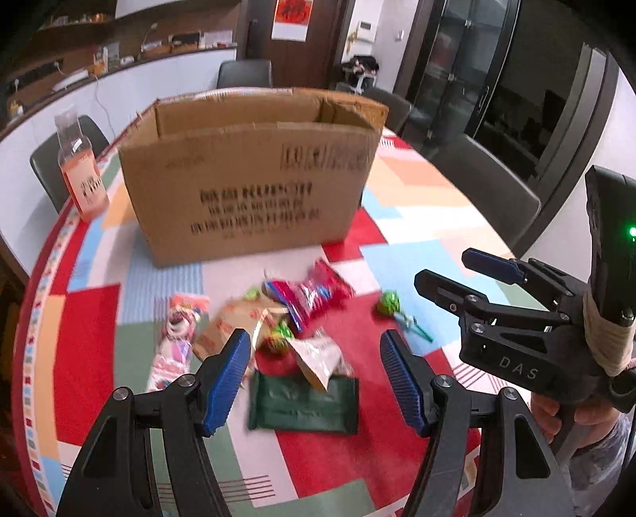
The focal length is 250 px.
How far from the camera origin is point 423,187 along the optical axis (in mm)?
462

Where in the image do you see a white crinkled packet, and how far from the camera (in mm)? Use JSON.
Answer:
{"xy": [318, 354], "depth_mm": 176}

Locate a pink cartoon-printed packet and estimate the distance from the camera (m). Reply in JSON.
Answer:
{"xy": [174, 338], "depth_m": 0.188}

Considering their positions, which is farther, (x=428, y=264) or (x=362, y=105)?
(x=362, y=105)

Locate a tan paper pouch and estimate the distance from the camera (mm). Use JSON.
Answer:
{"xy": [234, 321], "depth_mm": 182}

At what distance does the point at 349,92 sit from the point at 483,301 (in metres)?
2.385

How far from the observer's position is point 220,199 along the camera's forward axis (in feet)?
0.653

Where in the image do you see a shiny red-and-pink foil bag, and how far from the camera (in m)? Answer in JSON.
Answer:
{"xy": [314, 294], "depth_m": 0.223}

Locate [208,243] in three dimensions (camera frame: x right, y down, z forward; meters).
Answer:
(-0.110, -0.028, 0.235)

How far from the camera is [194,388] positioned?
0.227ft

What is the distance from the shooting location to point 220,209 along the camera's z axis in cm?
20.7

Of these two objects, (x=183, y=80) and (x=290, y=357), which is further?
(x=183, y=80)

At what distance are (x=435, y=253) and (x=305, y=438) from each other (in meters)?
0.300

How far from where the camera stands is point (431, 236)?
360mm

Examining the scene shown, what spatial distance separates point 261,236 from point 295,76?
249.7 cm

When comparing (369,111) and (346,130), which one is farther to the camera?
(369,111)

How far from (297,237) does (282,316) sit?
10.7cm

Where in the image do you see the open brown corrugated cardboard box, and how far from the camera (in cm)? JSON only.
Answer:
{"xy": [254, 187], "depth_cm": 20.2}

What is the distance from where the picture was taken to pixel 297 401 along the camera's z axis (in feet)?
0.582

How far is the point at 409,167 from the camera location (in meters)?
0.518

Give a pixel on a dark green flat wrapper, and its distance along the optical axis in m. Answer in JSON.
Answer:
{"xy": [306, 402], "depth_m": 0.179}

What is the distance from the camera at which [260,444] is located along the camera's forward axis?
0.518 ft

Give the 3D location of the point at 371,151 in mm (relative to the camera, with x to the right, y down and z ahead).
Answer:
(52, -111, 206)
